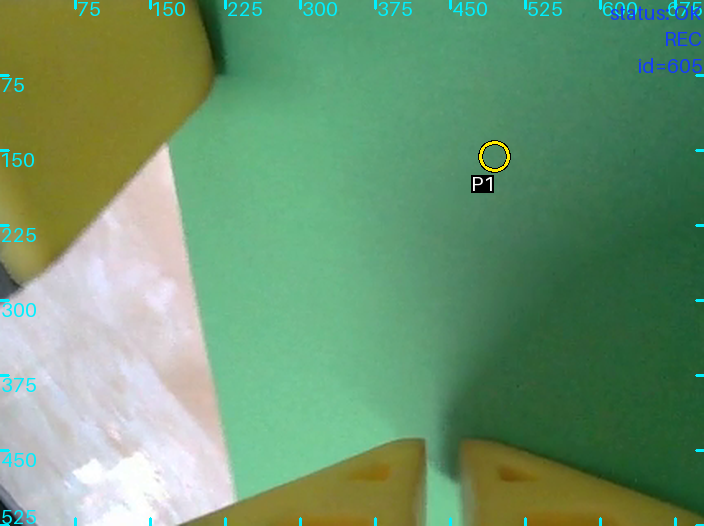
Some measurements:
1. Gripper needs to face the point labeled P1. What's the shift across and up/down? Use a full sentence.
Pointing the fingers straight at the point labeled P1 calls for a shift of 5 millimeters to the right and 48 millimeters up.
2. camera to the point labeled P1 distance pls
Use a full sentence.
Looking through the camera, the point labeled P1 is about 72 millimeters away.
